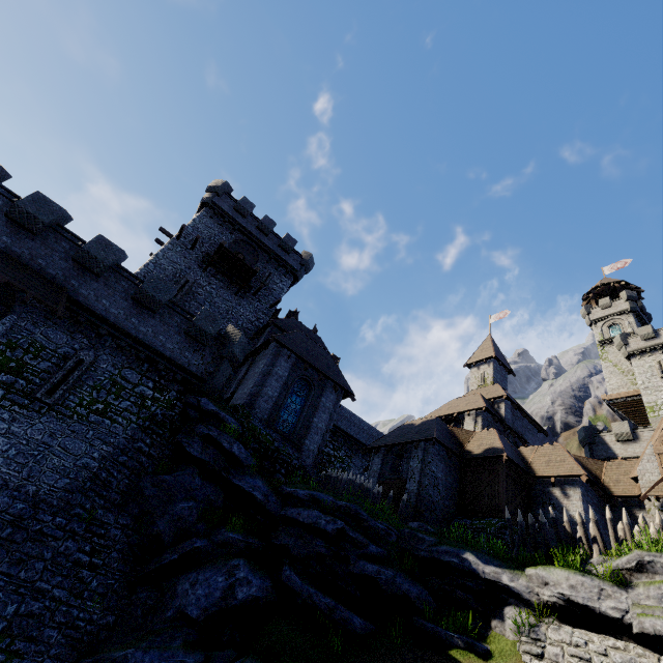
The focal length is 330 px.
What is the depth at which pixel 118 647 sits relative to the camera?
1085 cm

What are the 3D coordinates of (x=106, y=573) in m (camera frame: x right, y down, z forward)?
(-8.51, 9.13, 12.52)

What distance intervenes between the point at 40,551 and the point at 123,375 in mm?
6987

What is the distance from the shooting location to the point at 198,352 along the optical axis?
17.8m

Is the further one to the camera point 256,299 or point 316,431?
point 256,299

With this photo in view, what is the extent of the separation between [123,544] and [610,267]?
242 feet

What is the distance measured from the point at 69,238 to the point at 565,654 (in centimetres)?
2488

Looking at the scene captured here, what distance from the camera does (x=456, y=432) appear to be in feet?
84.2

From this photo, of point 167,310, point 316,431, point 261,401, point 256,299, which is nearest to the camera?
point 167,310

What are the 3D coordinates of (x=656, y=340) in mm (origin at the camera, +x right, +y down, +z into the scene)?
(38698, 1049, 39500)

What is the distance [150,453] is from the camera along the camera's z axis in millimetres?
15164

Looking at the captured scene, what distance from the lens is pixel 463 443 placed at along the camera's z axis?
24.5m

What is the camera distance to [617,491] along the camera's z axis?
799 inches

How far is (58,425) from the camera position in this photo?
1372 centimetres

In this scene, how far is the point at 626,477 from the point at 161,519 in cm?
2682

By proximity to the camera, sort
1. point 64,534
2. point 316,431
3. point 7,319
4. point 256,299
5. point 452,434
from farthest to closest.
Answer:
point 256,299
point 452,434
point 316,431
point 7,319
point 64,534

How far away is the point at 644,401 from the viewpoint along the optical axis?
37.2 meters

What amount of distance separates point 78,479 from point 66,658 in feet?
18.6

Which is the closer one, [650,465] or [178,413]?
[178,413]

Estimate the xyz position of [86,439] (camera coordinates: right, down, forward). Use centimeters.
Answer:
(-1040, 460, 1408)

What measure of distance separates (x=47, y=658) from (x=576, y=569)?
17.7 m

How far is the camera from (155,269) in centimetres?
2425

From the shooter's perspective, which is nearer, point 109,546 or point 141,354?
point 109,546
